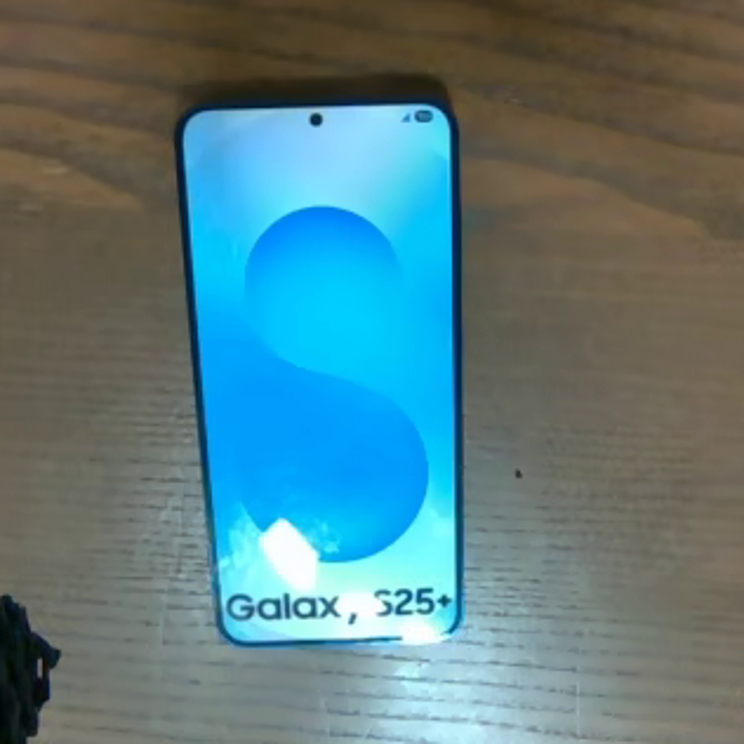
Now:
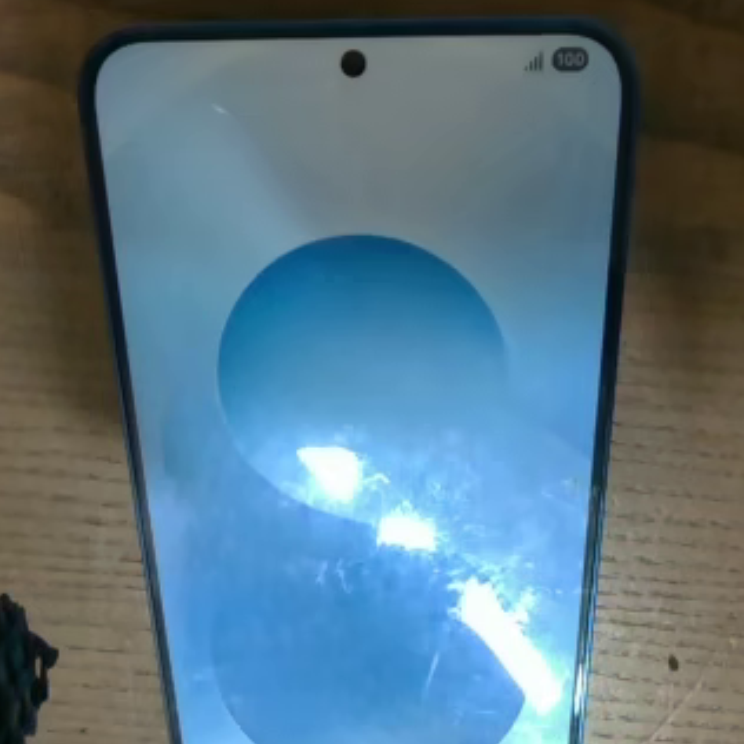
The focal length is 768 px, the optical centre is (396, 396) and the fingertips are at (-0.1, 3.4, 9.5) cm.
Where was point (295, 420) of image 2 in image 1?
[286, 319]
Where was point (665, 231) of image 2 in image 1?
[486, 207]
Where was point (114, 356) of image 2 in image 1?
[185, 287]
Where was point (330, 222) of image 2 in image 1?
[305, 199]
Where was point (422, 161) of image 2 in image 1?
[351, 168]
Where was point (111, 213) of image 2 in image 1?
[189, 203]
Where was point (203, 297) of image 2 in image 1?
[236, 249]
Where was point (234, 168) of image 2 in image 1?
[254, 174]
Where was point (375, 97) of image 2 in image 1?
[327, 138]
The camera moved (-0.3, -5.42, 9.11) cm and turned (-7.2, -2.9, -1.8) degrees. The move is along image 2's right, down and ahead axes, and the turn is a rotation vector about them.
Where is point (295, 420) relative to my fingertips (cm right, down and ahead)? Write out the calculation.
Same point in image 1: (286, 319)
Lens distortion: small
Without the rotation = (286, 319) rotated by (7.2, 2.9, 1.8) degrees = (328, 218)
Parallax in y = 218 - 420 = -202 px
Pixels from centre = 218 - 396 = -178 px
Depth = (focal length * move down - pixels from centre * move ahead) / parallax = (768 * (-5.42) - (-178) * 9.11) / (-202) = (-4162.56 - (-1621.58)) / (-202) = -2540.98 / (-202) = 12.6 cm
Right of the camera = (x - centre x) * depth / focal length = (295 - 396) * 12.6 / 768 = -1.7 cm
Down from the camera = (y - centre y) * depth / focal length = (420 - 396) * 12.6 / 768 = 0.4 cm
Offset = (right, down, depth) - fingertips = (-1.7, 0.4, 12.6) - (-0.1, 3.4, 9.5) = (-1.6, -3.0, 3.1) cm
Between the fingers? no
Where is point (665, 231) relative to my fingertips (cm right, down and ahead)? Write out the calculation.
Same point in image 1: (486, 207)
Lens distortion: small
Without the rotation = (486, 207) rotated by (7.2, 2.9, 1.8) degrees = (538, 103)
Parallax in y = 103 - 231 = -128 px
Pixels from centre = 103 - 396 = -293 px
Depth = (focal length * move down - pixels from centre * move ahead) / parallax = (768 * (-5.42) - (-293) * 9.11) / (-128) = (-4162.56 - (-2669.23)) / (-128) = -1493.33 / (-128) = 11.7 cm
Right of the camera = (x - centre x) * depth / focal length = (665 - 396) * 11.7 / 768 = 4.1 cm
Down from the camera = (y - centre y) * depth / focal length = (231 - 396) * 11.7 / 768 = -2.5 cm
Offset = (right, down, depth) - fingertips = (4.1, -2.5, 11.7) - (-0.1, 3.4, 9.5) = (4.2, -5.9, 2.2) cm
Between the fingers? no
